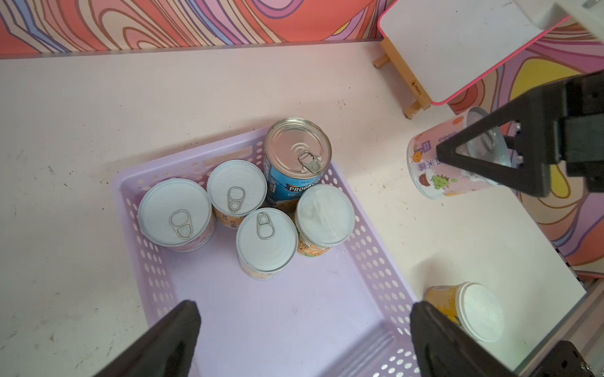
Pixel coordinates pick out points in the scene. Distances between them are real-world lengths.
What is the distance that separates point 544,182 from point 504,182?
24mm

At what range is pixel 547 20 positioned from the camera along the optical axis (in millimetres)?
383

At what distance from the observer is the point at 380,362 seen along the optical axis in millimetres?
287

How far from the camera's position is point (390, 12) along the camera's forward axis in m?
0.554

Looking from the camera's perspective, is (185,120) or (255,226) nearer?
(255,226)

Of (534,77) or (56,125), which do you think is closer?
(56,125)

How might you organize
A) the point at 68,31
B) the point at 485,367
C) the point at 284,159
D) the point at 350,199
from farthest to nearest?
the point at 68,31 → the point at 350,199 → the point at 284,159 → the point at 485,367

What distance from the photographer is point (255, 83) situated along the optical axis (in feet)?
1.493

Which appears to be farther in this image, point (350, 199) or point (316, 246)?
point (350, 199)

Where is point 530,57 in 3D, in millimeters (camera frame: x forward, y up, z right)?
(474, 263, 492)

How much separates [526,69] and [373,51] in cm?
33.7

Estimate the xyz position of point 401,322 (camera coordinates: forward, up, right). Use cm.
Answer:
(29.6, -16.7, 13.2)

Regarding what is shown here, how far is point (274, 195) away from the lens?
31.2 cm

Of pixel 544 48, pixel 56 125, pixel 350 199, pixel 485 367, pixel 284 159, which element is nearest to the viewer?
pixel 485 367

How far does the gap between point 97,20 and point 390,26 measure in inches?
23.83

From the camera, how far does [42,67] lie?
36.4 cm

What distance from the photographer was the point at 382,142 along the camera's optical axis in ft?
1.533

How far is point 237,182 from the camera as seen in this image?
29.3 centimetres

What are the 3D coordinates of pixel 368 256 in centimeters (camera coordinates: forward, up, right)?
(31.3, -9.0, 9.3)

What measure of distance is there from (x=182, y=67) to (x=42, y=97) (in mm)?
207

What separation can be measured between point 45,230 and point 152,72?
0.927 ft

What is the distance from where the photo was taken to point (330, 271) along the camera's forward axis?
1.091 feet

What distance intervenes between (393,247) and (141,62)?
0.548m
